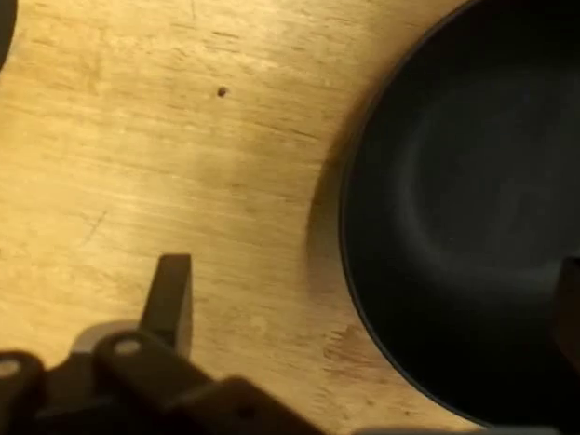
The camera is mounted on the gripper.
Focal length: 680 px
1. What is the Euclidean distance between pixel (x=481, y=357) and the bowl at (x=516, y=177)?
~7.8 centimetres
2. In this picture, how far from the camera is pixel (x=437, y=193)?
Estimated at 30.2 centimetres.
3. I'd like the distance from the camera to the bowl at (x=516, y=177).
I'd say 30.2 centimetres.
4. Pick the farther one: pixel (x=343, y=198) or pixel (x=173, y=331).
Pixel (x=343, y=198) lies farther out.
5. How far does pixel (x=481, y=357) lie from the point of view of this shot?
I'd say 28.8 centimetres.
6. Please report the distance between the lens and pixel (x=141, y=17).
Looks like 28.6 centimetres.
7. Find the distance between pixel (x=323, y=345) and the camera.
It's about 32.2 centimetres away.
8. Report the depth value at pixel (x=11, y=107).
The camera is 29.4 centimetres from pixel (x=11, y=107).
